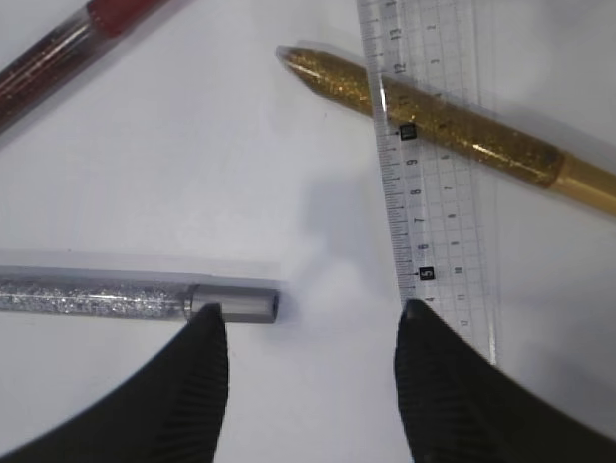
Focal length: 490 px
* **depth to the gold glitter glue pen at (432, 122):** 0.156 m
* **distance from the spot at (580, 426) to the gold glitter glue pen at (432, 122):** 0.106 m
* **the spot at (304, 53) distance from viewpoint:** 0.159 m
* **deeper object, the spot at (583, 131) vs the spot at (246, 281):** the spot at (246, 281)
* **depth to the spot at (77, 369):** 0.205 m
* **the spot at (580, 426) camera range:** 0.072 m
